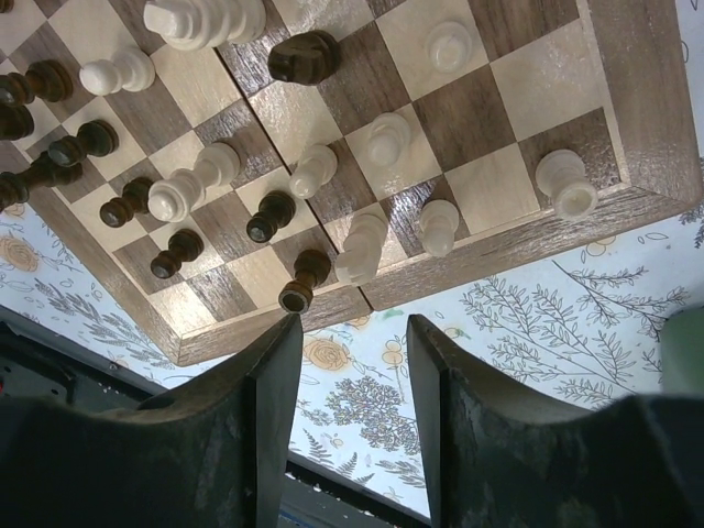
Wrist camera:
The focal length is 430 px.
<question>Assuming the camera doesn't move, which way should the board at [583, 76] be pushed sideways so it sits in the horizontal centre of the image?</question>
<answer>Left.</answer>
<question>To reach the chessmen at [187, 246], which vertical direction in the picture must the board at [583, 76] travel?</question>
<answer>Down.</answer>
<question>which direction does the chessmen need to go to line up with the gripper, right or left as seen in the picture?</question>
<answer>Right.</answer>
